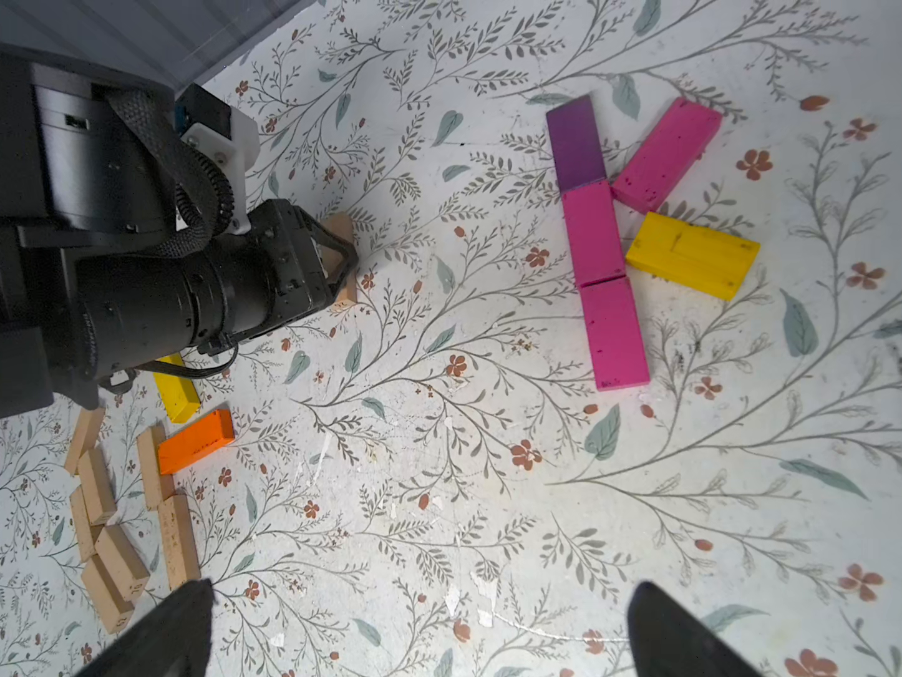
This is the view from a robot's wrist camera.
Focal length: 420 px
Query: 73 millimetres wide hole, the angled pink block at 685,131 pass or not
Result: yes
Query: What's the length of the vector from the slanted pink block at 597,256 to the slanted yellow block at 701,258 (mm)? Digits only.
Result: 55
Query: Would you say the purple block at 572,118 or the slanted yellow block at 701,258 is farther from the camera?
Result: purple block
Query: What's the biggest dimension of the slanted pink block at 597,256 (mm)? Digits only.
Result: 61
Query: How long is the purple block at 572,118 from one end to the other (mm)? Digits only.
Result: 57
